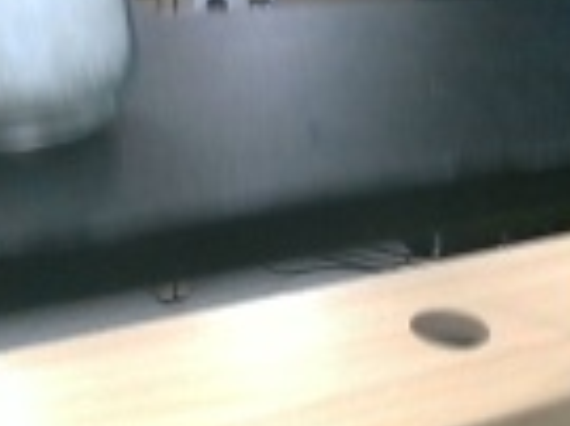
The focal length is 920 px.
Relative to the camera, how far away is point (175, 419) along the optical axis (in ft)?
1.547

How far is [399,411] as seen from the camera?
19.37 inches

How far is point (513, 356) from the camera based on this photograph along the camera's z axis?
1.819 feet

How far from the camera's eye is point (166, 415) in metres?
0.474

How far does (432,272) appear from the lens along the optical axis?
66.2cm

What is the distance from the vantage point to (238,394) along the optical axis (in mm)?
498

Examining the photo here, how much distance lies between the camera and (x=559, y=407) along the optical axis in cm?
50.4

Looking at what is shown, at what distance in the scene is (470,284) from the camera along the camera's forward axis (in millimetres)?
645
